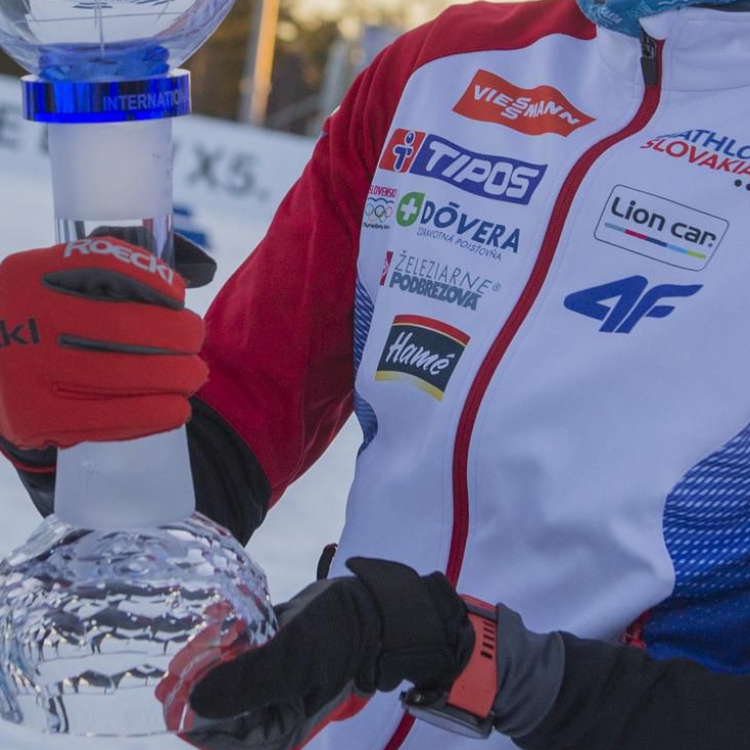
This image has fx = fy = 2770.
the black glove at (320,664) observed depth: 1.2 meters
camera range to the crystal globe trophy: 1.3 meters
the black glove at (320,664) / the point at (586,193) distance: 0.3 meters
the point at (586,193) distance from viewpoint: 1.4 meters
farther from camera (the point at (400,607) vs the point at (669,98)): the point at (669,98)
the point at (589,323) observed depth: 1.4 meters
